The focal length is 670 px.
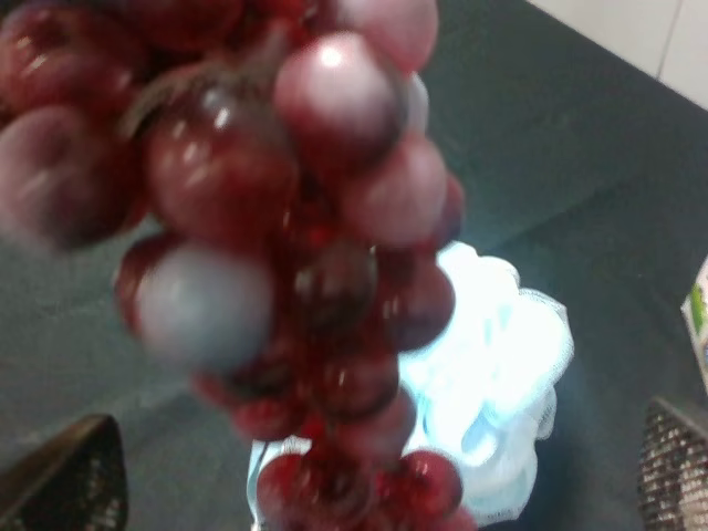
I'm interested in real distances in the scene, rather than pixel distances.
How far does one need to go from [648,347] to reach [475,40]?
0.305 metres

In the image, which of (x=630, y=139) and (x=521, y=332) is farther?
(x=630, y=139)

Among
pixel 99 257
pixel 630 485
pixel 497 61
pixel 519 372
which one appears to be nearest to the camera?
pixel 519 372

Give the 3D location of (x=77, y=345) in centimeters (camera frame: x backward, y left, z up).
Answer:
(-41.1, 16.8, -4.8)

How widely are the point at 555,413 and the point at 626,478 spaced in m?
0.046

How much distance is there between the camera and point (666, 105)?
1.682 ft

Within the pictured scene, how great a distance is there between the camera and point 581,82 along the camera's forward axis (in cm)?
53.3

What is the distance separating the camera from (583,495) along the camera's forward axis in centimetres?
34.2

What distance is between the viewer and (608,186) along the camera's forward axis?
1.531ft

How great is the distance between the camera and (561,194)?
464 millimetres

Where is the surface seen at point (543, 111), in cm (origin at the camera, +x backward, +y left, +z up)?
(-51.5, -14.2, 11.8)

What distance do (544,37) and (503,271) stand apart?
323 mm

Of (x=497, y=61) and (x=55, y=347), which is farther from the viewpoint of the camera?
(x=497, y=61)

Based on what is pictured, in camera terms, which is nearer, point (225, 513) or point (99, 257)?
point (225, 513)

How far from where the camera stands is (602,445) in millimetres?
356

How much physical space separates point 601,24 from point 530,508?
1.286ft

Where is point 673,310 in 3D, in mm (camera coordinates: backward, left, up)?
(-405, -188, -26)

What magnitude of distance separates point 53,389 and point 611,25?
0.481 meters

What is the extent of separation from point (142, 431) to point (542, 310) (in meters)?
0.226

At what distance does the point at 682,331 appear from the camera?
396 millimetres

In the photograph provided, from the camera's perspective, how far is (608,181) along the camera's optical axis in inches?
18.45

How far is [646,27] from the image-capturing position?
51.7 cm

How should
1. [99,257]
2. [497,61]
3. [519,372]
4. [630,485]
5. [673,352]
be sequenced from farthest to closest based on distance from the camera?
[497,61], [99,257], [673,352], [630,485], [519,372]
